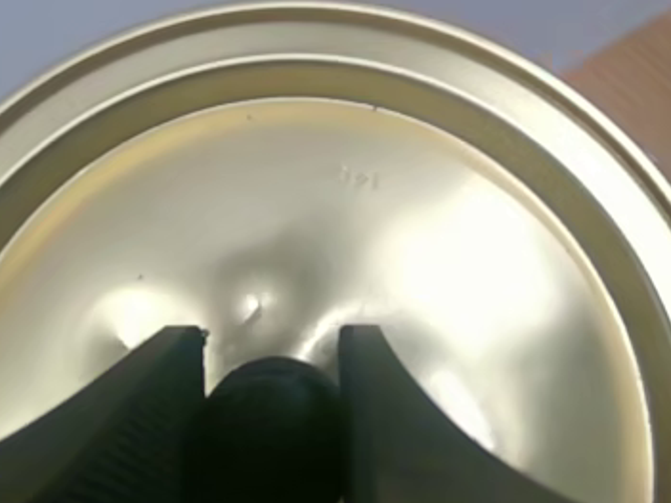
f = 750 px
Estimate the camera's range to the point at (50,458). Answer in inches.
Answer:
3.2
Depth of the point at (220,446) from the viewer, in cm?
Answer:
11.9
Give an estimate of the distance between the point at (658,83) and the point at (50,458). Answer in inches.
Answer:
16.0
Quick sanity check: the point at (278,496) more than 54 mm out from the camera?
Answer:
Yes.
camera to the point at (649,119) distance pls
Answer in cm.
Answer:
39.8
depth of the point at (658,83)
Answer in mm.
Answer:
406
